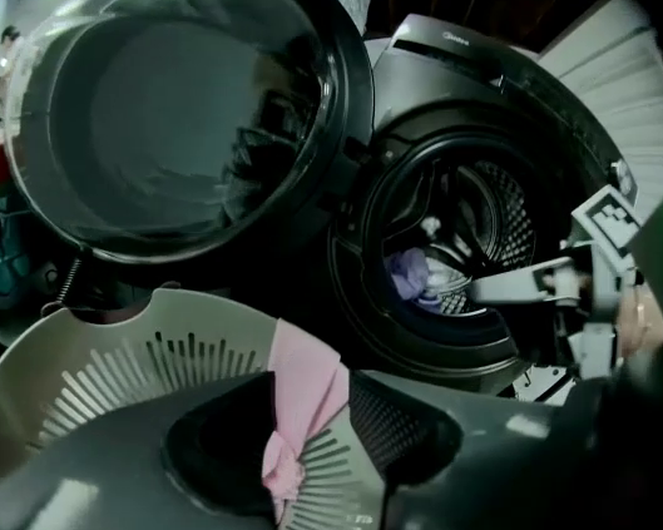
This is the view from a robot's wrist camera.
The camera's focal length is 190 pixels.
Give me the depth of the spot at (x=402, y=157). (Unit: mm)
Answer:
Around 277mm.
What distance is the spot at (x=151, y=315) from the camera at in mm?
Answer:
Around 146mm.
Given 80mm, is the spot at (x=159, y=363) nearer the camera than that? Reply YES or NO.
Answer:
NO.
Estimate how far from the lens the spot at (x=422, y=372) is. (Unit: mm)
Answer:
Around 350mm.
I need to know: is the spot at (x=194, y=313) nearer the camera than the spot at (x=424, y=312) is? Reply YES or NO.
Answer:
YES.
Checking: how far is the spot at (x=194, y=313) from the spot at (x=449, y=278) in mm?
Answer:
Around 819mm.
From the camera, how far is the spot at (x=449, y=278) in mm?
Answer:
Around 704mm.
